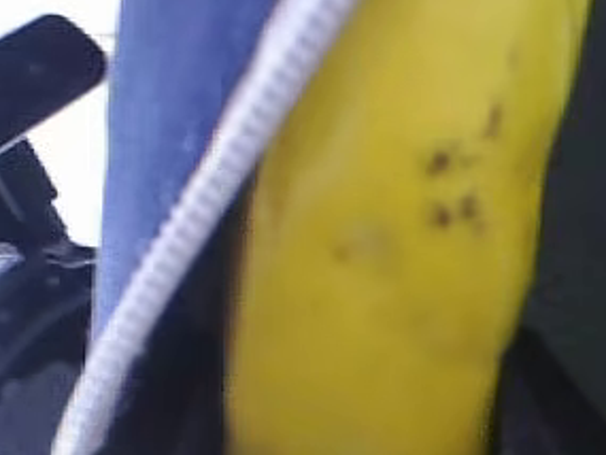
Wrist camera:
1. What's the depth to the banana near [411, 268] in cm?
8.6 cm from the camera.
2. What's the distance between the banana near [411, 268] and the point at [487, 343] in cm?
1.1 cm or so.
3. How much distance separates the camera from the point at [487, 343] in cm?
Looks like 9.2 cm.
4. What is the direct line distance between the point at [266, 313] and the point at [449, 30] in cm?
Around 2.8 cm.
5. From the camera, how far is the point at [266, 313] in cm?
The depth is 8.8 cm.
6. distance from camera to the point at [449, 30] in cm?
Close to 8.0 cm.
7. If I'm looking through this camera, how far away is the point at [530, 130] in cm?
8.6 cm or so.
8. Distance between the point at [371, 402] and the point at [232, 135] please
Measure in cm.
~2.6 cm
